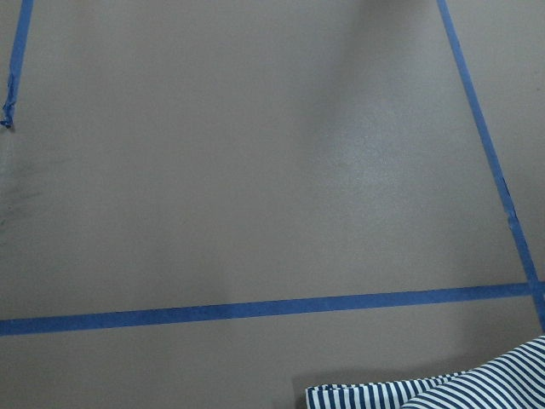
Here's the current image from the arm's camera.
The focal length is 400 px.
Give the depth of the spot at (284, 381) relative to the camera. Roughly is fine.
0.26 m

Which is the more distant of the spot at (2, 217) and the spot at (364, 34)?
The spot at (364, 34)

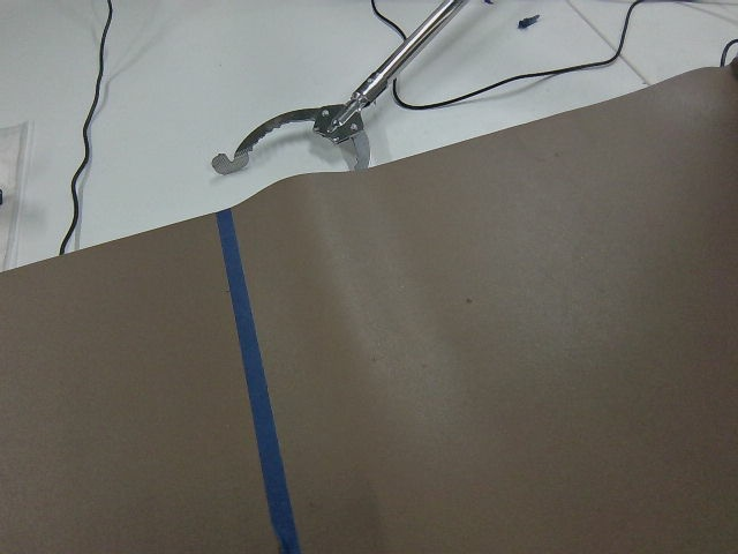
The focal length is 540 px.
Give the depth of the spot at (506, 92) relative to the camera. Roughly is fine.
0.54 m

Which is the more distant of the spot at (159, 358) and the spot at (333, 170)?
The spot at (333, 170)

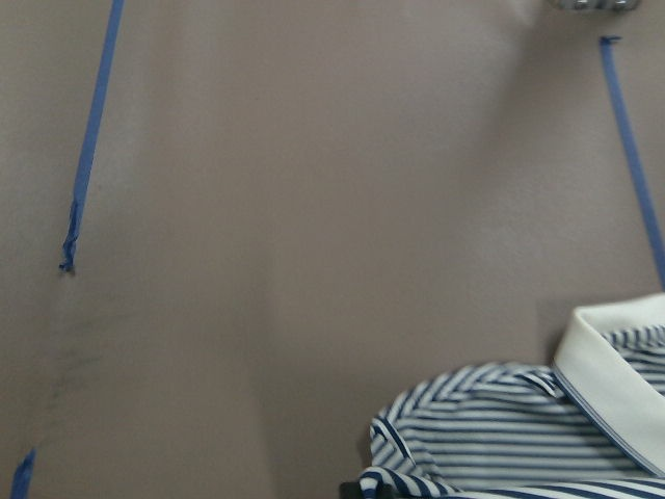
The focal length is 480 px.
Give the depth of the spot at (470, 70) relative to the camera. Roughly is fine.
0.38 m

Which is the more distant of the spot at (185, 471) and the spot at (29, 81)?
The spot at (29, 81)

